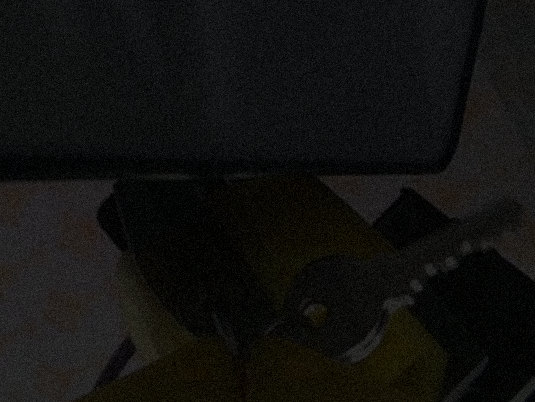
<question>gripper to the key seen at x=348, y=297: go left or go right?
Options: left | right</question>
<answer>right</answer>
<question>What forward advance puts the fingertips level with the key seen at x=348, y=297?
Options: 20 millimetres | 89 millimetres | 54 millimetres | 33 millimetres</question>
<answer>20 millimetres</answer>
